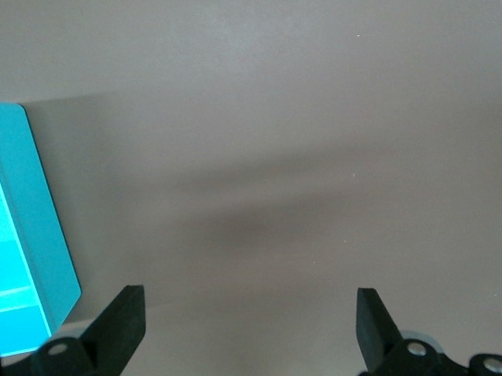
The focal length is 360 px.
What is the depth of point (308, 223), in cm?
55.3
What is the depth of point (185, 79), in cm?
50.0
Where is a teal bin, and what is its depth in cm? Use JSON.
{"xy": [28, 265], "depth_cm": 43.2}
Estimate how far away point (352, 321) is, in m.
0.59
